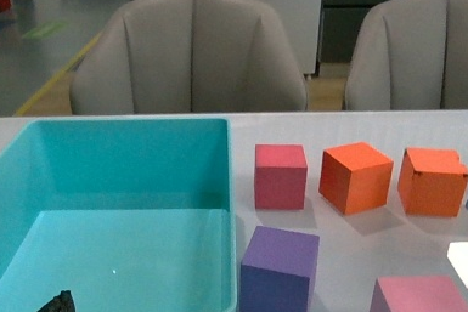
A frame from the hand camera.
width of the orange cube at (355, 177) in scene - 8 centimeters.
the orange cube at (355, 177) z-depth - 54 centimeters.
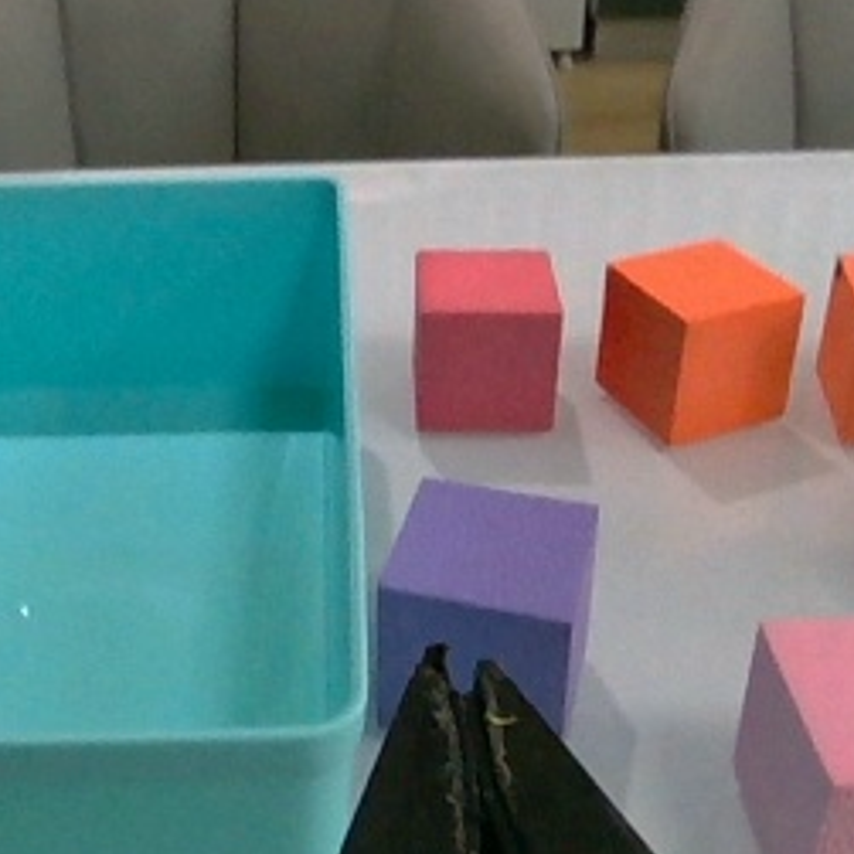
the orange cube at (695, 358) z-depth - 55 centimeters.
